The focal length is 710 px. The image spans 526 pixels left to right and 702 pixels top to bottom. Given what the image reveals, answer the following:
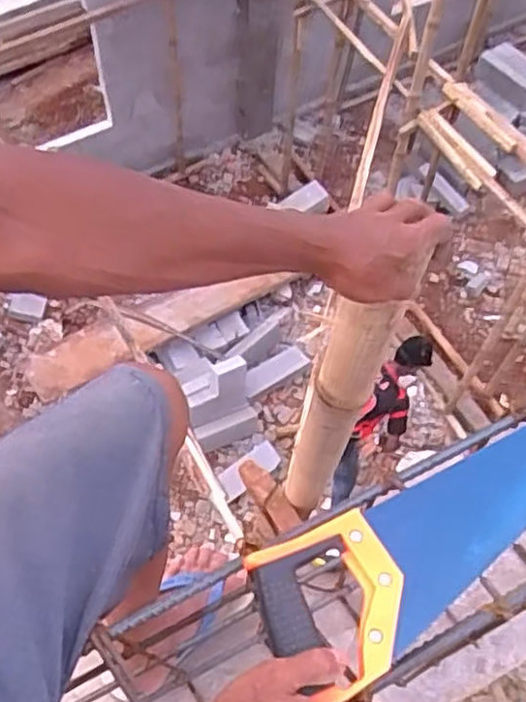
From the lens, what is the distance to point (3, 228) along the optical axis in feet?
1.148

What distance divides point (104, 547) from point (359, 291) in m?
0.274

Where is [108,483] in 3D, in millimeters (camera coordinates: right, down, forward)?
(-125, 108, 560)

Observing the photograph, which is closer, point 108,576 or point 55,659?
point 55,659

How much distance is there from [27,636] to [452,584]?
319 millimetres

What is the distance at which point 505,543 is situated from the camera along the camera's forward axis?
0.563 m

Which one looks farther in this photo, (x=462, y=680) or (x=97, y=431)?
(x=462, y=680)

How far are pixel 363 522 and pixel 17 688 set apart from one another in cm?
27.9

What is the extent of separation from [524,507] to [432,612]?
117mm

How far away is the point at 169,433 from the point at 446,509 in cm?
24.8

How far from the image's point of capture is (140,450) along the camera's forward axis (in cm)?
59.1

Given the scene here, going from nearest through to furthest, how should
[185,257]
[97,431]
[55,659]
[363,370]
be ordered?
[185,257] → [55,659] → [97,431] → [363,370]

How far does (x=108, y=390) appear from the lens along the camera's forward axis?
623 mm

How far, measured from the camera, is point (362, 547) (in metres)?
0.543

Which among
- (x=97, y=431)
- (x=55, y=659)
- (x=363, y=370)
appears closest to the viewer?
(x=55, y=659)

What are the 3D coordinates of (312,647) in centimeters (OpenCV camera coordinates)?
(3.4, 20.8, 48.4)

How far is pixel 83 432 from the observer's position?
582mm

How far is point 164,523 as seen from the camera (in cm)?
64.4

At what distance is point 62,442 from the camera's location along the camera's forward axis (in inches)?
22.40

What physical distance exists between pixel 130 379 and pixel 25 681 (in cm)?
28.0

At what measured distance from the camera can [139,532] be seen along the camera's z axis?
57.9 cm

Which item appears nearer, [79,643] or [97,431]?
[79,643]

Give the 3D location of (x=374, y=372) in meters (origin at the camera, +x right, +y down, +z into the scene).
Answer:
(0.110, 0.024, 0.727)
